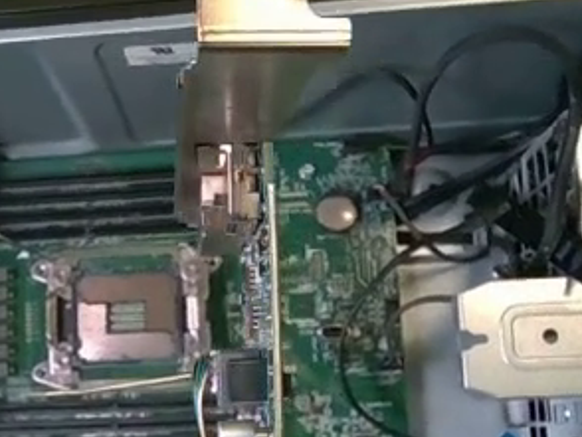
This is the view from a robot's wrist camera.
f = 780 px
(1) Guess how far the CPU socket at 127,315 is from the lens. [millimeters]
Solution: 416
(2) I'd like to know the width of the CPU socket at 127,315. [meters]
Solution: 0.085
